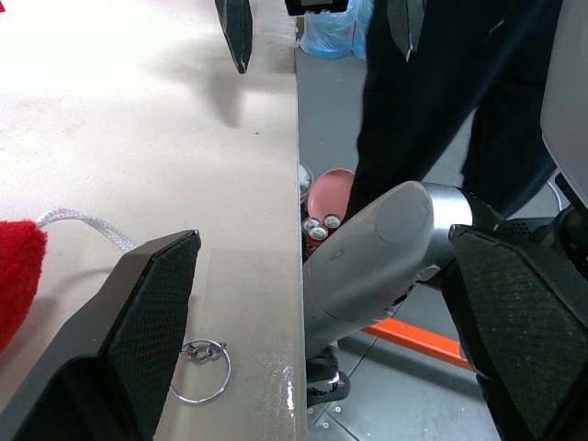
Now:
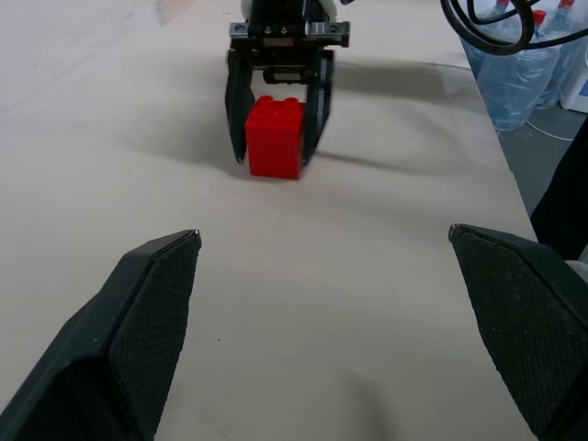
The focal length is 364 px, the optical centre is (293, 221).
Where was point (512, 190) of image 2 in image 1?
[290, 89]
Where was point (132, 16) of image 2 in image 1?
out of view
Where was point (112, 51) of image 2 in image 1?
out of view
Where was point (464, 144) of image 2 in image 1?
[256, 51]
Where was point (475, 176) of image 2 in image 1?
[255, 79]
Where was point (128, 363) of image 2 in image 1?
on the gripper
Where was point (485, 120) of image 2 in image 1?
[289, 29]
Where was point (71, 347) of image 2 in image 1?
on the gripper
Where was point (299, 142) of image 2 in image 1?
moved
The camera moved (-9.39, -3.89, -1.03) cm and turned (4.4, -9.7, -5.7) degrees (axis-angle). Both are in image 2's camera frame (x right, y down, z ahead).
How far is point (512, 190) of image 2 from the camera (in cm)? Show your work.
Same point in image 1: (290, 89)
Lens distortion: small
Corrected for the turn = (290, 89) rotated by (-4.4, 9.7, 5.7) degrees = (363, 121)
Shift in x = 363 - 512 = -149 px
Pixels from centre = 363 - 293 = 70 px
Depth = (focal length * move right - pixels from centre * move ahead) / shift = (364 * (-9.39) - 70 * (-1.03)) / (-149) = (-3417.96 - (-72.1)) / (-149) = -3345.86 / (-149) = 22.5 cm
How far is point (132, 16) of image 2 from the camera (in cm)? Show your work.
Same point in image 1: out of view, so can't triangulate
Depth ≈ 45.3 cm
